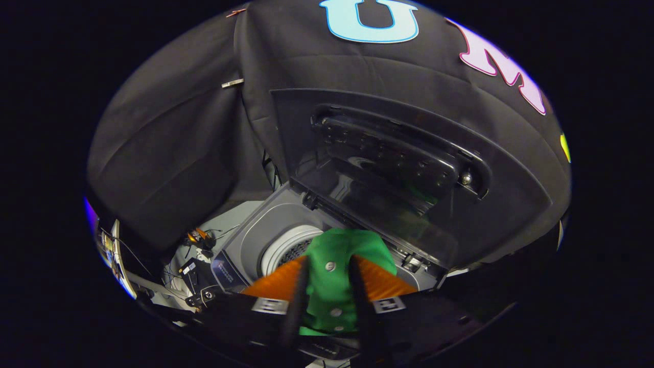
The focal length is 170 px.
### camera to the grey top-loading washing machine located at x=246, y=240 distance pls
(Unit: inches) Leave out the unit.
11.3

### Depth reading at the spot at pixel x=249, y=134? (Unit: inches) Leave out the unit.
33.7

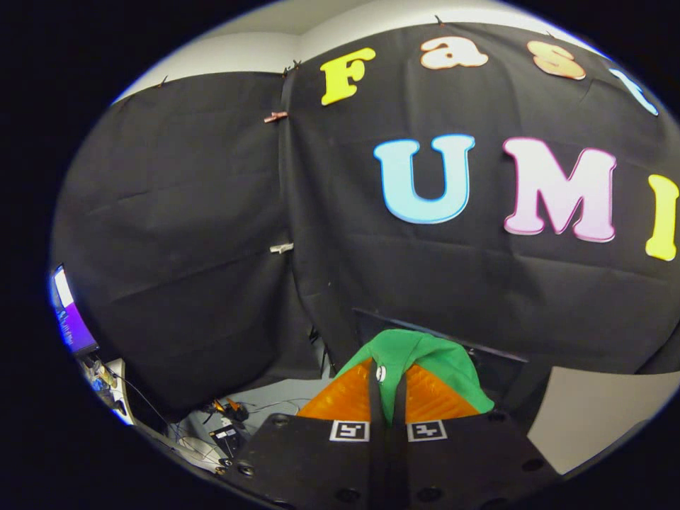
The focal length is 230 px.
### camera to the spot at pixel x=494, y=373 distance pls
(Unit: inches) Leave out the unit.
11.3

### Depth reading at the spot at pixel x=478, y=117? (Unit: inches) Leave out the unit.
18.9

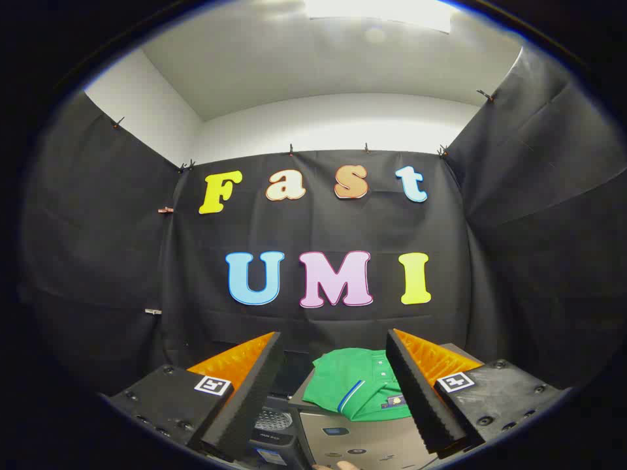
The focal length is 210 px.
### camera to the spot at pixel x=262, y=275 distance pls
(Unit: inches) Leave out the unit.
42.4

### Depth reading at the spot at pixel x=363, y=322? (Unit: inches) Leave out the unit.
36.7

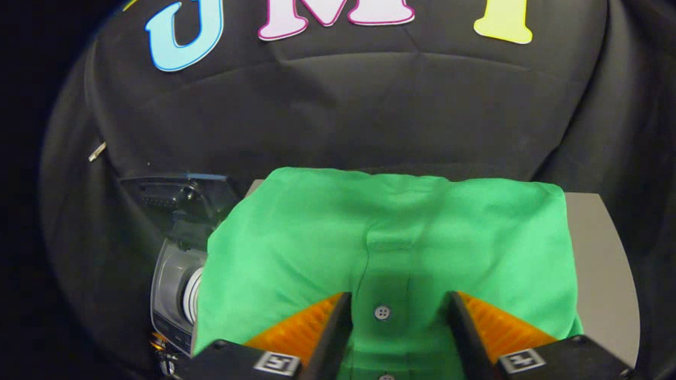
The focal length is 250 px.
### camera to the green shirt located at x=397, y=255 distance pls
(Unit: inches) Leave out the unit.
5.9

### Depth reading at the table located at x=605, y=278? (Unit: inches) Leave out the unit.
4.2

